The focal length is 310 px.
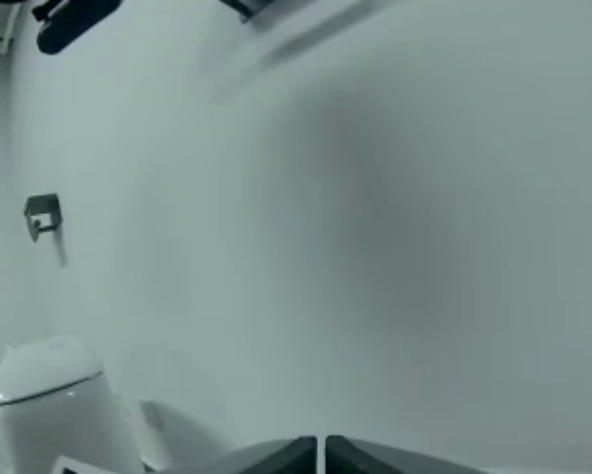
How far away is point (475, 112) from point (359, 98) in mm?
112

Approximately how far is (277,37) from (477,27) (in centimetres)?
22.0

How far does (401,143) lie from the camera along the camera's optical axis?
0.279 meters

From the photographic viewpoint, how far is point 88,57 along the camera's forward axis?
0.704m

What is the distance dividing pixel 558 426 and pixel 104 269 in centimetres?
92.8

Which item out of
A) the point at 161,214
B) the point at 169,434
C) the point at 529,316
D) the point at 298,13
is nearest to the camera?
the point at 529,316

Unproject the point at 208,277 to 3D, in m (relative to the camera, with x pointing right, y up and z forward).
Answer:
(-0.136, -0.061, 0.471)

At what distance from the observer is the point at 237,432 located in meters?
0.491

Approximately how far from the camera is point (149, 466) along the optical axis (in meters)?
0.860

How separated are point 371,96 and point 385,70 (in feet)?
0.095

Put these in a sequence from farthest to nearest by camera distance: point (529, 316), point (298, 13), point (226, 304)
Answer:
1. point (226, 304)
2. point (298, 13)
3. point (529, 316)

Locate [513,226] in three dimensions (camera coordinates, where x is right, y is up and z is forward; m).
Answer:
(0.182, 0.014, 0.227)

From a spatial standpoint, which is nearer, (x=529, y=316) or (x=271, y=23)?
(x=529, y=316)

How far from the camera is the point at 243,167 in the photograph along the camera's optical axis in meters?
0.401

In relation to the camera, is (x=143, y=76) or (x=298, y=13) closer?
(x=298, y=13)

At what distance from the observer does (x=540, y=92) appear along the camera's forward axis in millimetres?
205

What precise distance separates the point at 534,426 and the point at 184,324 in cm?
54.4

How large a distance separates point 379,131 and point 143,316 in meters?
0.604

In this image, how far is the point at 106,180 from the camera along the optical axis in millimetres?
666

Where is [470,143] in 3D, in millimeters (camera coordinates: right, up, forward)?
(148, 85, 243)

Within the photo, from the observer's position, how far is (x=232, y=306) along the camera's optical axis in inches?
17.48

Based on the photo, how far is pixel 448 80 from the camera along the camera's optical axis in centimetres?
24.8

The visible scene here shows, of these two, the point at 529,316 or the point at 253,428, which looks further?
the point at 253,428
